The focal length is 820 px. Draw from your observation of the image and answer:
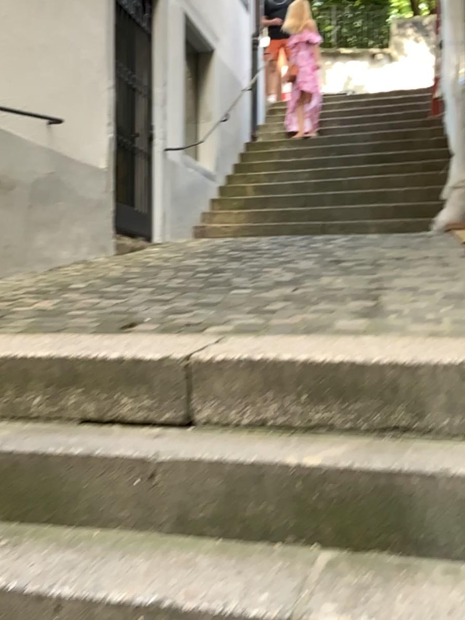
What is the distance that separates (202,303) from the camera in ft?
9.31

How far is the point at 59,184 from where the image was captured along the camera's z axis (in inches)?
194

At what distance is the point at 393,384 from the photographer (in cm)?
178

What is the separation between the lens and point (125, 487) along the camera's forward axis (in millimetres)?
1662

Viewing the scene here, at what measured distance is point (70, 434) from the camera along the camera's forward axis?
5.83 ft

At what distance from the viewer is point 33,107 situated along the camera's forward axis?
4.62 metres

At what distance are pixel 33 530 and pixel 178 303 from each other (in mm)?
1300

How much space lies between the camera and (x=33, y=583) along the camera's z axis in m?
1.42

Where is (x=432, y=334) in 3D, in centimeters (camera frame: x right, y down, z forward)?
(49, 6, 202)

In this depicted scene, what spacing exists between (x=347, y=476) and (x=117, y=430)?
0.54 meters

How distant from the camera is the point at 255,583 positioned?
1400 mm

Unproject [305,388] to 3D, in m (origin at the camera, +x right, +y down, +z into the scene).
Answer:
(0.16, 0.17, 1.82)

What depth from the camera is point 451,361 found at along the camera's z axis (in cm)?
175

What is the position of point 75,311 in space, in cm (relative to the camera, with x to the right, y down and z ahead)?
(-55, 0, 287)

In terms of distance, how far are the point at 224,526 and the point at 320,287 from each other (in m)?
1.59
